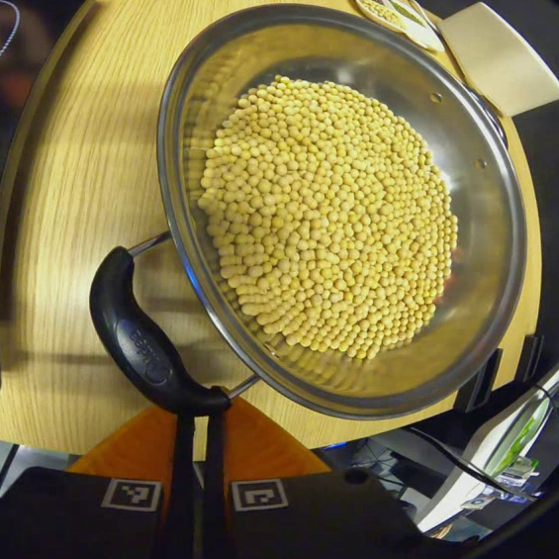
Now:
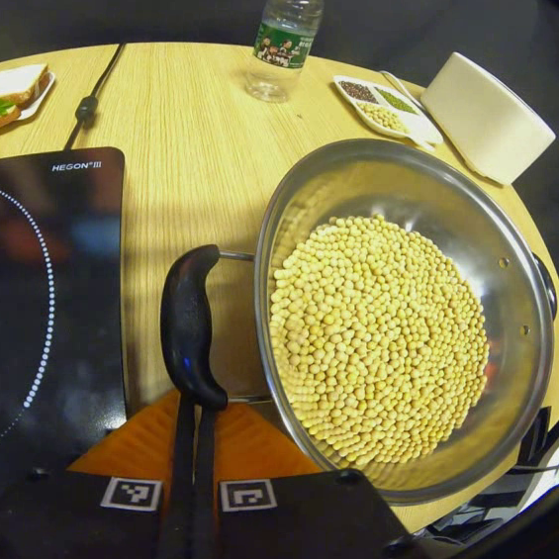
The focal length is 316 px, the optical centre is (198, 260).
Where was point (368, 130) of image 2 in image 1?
[360, 13]
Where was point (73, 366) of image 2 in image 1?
[5, 82]
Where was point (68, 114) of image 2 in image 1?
out of view
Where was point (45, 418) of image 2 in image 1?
out of view
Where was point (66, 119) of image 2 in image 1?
out of view
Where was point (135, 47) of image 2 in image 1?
out of view
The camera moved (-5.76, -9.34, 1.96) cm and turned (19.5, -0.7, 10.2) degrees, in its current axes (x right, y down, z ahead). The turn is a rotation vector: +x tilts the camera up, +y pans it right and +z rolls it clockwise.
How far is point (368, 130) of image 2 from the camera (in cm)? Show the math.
In image 1: (360, 13)
Lens distortion: too large to triangulate
Estimated depth: about 31.0 cm
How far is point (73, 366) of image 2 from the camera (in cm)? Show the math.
In image 1: (5, 82)
Lens distortion: too large to triangulate
Estimated depth: about 12.3 cm
